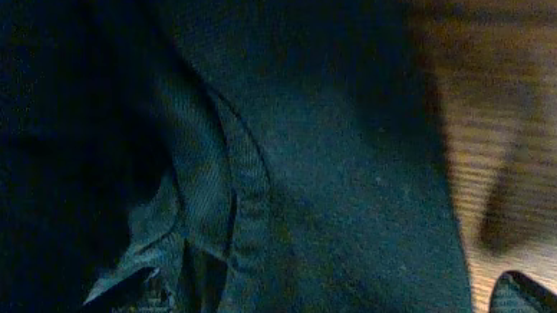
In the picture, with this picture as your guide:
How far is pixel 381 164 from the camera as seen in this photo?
95mm

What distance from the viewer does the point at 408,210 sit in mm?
99

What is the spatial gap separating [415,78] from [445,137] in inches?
0.57

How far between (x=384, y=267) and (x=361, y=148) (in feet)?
0.099

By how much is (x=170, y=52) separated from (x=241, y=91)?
0.017 meters

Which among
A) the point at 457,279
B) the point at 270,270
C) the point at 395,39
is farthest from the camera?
the point at 270,270

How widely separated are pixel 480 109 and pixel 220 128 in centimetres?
5.7

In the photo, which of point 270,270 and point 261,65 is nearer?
point 261,65

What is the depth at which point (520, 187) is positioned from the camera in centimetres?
8.7

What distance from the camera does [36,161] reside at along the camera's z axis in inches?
3.91

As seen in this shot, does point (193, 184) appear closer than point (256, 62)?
No

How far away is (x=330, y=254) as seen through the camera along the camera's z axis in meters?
0.111

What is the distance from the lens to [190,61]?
0.325ft

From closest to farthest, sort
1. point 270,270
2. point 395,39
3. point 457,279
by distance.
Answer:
1. point 395,39
2. point 457,279
3. point 270,270

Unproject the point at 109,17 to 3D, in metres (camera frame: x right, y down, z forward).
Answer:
(-0.033, -0.027, 0.093)

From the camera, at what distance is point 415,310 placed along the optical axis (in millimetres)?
109

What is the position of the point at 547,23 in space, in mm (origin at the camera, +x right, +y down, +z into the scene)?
(43, -21, 69)

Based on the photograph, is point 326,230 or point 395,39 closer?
point 395,39

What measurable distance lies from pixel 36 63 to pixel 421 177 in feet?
0.256

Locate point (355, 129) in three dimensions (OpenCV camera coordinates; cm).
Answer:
(1.6, -0.5, 9.3)

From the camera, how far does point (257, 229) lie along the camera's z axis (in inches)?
4.71

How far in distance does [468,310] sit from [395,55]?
0.207ft

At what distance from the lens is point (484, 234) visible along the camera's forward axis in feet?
0.323
